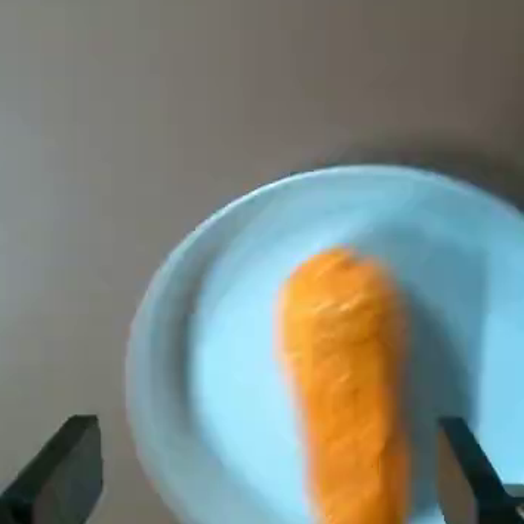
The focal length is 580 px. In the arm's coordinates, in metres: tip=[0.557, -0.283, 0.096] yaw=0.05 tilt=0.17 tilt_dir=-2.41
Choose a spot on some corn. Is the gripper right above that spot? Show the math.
Corn: at (350, 458)
Going straight down, the gripper lands at: (297, 347)
Offset right in the picture ≈ 0.019 m
Offset up in the picture ≈ -0.043 m
Picture right, in the arm's axes = (cos(yaw), sin(yaw)) = (cos(0.05), sin(0.05)) = (0.999, 0.050)
Picture up, in the arm's axes = (-sin(yaw), cos(yaw)) = (-0.050, 0.999)
Move = offset right × picture right + offset up × picture up = 0.019 × (0.999, 0.050) + (-0.043) × (-0.050, 0.999) = (0.021, -0.042) m
Goal = tip + move = (0.557, -0.283) + (0.021, -0.042) = (0.578, -0.325) m
Length of the move = √(0.021² + (-0.042)²) = 0.047 m
Lined up (within 0.02 m)? 0.047 ≥ 0.02, so no
